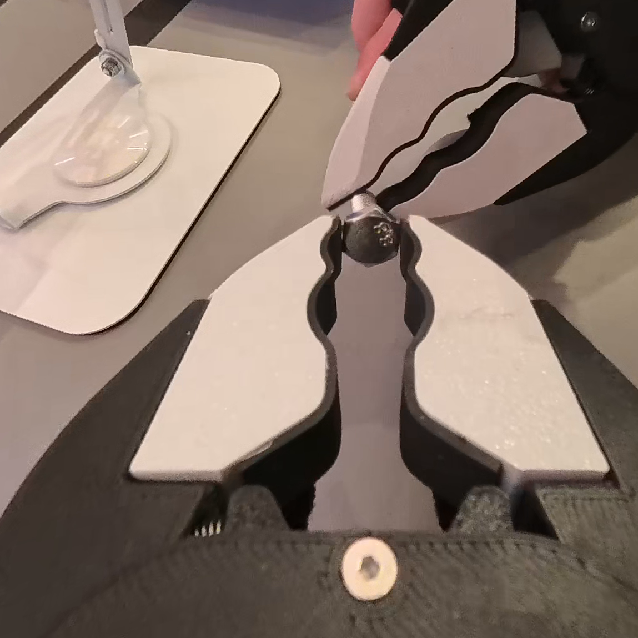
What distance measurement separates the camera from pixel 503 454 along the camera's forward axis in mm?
65

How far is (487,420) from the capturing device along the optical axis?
6.9cm

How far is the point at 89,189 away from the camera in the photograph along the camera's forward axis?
11.37 inches

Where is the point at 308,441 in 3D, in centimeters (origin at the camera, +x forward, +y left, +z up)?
(7.3, 0.1, -1.8)

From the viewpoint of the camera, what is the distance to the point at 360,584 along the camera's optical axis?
0.055 meters

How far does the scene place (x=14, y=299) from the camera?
26.8cm

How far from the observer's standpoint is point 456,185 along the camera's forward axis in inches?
5.89

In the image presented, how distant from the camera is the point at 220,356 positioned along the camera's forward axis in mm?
85

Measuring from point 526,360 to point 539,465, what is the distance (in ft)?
0.066

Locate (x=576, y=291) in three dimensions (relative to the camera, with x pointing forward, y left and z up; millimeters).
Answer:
(209, -129, 14)

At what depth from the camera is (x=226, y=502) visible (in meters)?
0.069

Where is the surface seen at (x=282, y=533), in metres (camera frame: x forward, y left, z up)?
(0.057, 0.004, -0.024)

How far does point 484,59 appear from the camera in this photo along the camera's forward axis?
0.416 ft
